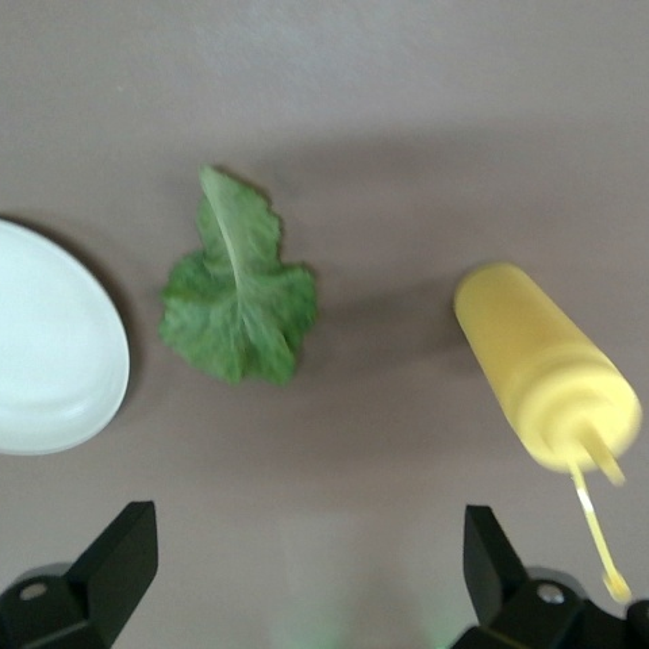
How far left or right of the fingertips is the plate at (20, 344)?
A: right: 0.250m
B: left: 0.250m

B

How far left or right of the fingertips is the leaf?
A: left: 0.069m
B: right: 0.069m

A

If the hand keeps moving straight where it points, how far until the fingertips are level with the leaf?
A: 0.111m
B: 0.238m

B

